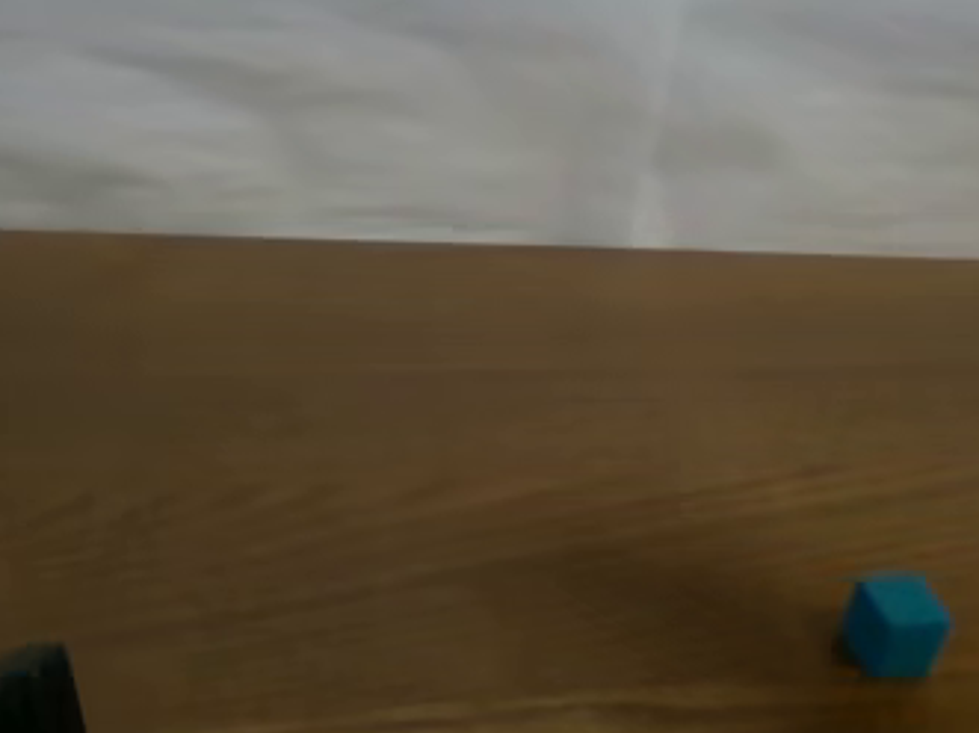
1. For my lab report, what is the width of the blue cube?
3.9 cm.
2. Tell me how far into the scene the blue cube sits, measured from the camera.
34.1 cm.
